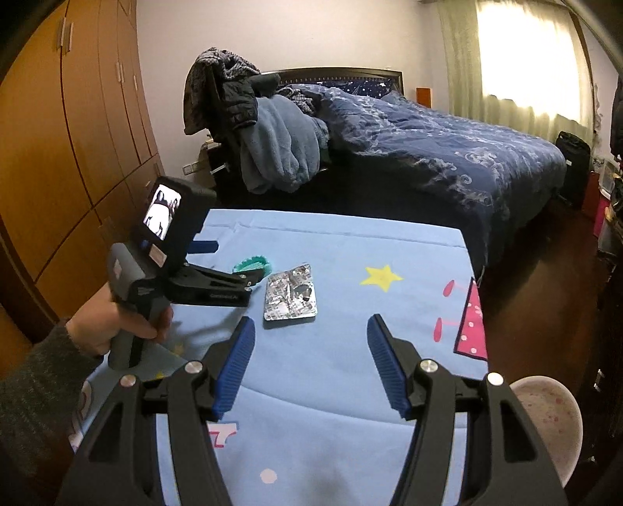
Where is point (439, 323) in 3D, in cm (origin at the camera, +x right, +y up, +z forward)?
(13.3, -6.7, 21.9)

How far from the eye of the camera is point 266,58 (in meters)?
1.63

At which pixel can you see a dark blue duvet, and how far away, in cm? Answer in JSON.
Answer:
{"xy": [428, 148], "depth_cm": 56.8}

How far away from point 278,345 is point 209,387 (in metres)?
0.16

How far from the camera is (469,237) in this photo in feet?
1.55

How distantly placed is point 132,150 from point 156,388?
4.722 ft

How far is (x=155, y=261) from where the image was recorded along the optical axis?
0.17m

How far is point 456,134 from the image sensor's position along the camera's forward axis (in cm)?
65.5

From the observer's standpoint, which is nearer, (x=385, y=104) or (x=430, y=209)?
(x=430, y=209)

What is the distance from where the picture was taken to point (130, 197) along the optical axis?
824 mm

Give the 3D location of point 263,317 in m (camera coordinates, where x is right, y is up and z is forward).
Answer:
(-0.054, -0.065, 0.257)

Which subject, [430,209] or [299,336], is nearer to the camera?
[299,336]

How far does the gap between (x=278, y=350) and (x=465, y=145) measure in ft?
2.42

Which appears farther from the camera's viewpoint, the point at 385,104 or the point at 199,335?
the point at 385,104

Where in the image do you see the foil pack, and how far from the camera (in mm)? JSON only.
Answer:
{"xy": [290, 292], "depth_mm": 272}

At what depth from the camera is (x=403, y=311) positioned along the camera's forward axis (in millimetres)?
239

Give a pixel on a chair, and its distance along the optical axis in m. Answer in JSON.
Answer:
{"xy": [249, 129], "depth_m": 0.675}

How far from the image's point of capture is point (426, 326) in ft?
0.72

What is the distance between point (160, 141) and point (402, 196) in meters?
2.06

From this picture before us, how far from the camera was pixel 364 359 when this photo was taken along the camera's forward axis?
0.20 m

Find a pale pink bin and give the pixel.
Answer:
[545,420]
